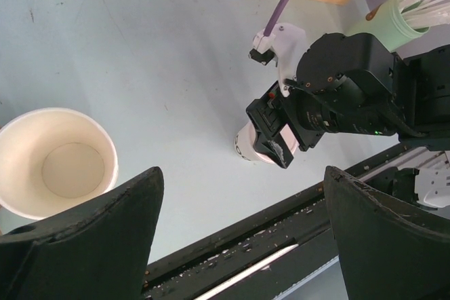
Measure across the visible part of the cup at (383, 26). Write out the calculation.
Real size ≈ 10.5 cm
Edges: (370, 11), (399, 46)
Apparent size = sqrt((399 - 370)^2 + (46 - 11)^2) = 45 px
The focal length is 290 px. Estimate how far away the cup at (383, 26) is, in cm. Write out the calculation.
Depth = focal length * real size / apparent size = 290 * 10.5 / 45 = 67.7 cm
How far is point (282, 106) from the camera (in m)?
0.34
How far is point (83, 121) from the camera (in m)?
0.25
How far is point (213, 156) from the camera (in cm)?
54.0
